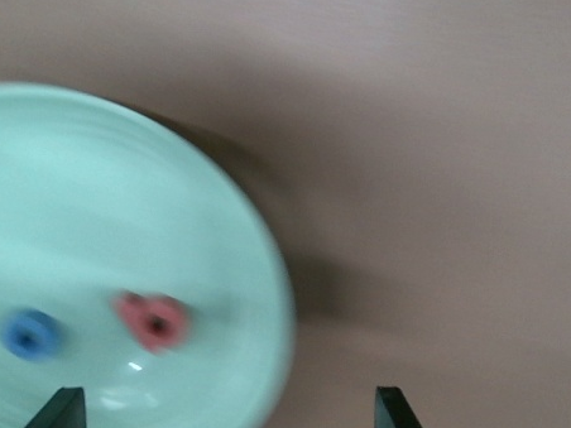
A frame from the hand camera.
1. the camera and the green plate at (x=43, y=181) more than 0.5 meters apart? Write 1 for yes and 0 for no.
0
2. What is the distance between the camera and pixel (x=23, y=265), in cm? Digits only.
21.7
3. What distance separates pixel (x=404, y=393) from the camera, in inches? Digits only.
9.9
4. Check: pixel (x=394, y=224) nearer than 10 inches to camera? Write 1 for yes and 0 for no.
1
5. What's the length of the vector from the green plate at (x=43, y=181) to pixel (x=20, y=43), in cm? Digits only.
5.6
